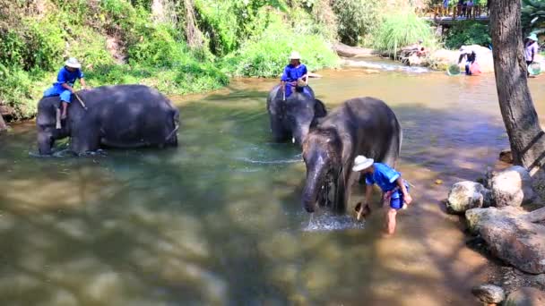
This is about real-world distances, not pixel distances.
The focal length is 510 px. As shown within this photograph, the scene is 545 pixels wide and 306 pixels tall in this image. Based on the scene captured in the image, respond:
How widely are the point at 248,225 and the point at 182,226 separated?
31.9 inches

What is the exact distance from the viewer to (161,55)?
1727 centimetres

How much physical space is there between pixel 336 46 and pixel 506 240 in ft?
74.8

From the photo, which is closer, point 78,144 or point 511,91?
point 511,91

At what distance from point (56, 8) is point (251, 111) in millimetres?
8195

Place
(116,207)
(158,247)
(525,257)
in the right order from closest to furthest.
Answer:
(525,257)
(158,247)
(116,207)

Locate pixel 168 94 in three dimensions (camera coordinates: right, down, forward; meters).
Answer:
(-3.02, -1.72, 14.77)

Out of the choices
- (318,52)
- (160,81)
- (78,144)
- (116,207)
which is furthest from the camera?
(318,52)

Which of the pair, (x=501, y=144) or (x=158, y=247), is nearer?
(x=158, y=247)

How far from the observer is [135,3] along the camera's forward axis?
1925cm

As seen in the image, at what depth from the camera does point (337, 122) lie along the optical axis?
5.98 meters

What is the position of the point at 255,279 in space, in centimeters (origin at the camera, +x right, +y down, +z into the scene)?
(-16, 125, 496)

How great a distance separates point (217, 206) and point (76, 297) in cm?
249

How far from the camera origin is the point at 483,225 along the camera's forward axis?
17.3 feet

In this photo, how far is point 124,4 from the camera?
1812 centimetres

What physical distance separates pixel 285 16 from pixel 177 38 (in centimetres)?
785

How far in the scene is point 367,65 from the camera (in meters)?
21.8

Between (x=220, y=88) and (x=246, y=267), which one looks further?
(x=220, y=88)

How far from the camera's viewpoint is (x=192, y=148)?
9586 mm

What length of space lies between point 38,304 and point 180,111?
869cm

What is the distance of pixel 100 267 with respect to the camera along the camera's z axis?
517 cm

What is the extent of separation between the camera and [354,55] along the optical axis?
26.0 meters

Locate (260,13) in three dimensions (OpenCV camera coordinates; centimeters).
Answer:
(-53, -613, 2223)
